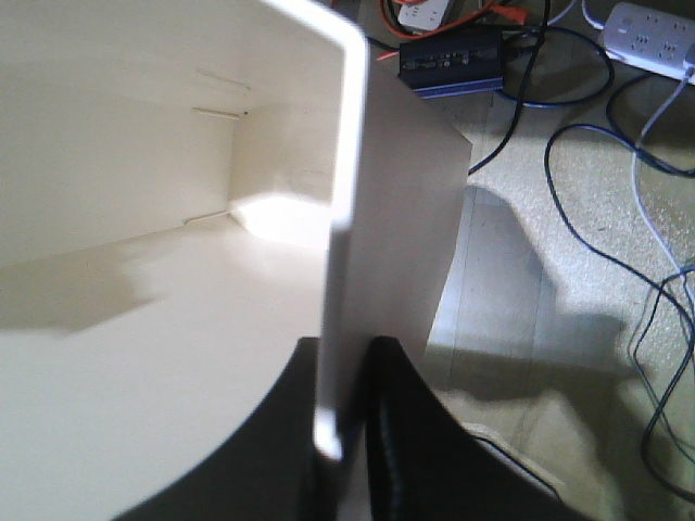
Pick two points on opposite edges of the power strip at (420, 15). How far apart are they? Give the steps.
Physical size: about 8.4 cm
Edges: (399, 15), (446, 15)
Size in pixels = 446 - 399 = 47 px
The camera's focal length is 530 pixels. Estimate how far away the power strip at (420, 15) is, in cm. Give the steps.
Distance from the camera = focal length * physical size / size in pixels = 530 * 8.4 / 47 = 94.7 cm
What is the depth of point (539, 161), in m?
0.87
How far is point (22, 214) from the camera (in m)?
0.36
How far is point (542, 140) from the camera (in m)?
0.87
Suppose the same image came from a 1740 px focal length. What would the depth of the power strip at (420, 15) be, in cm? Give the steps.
Distance from the camera = focal length * physical size / size in pixels = 1740 * 8.4 / 47 = 311.0 cm
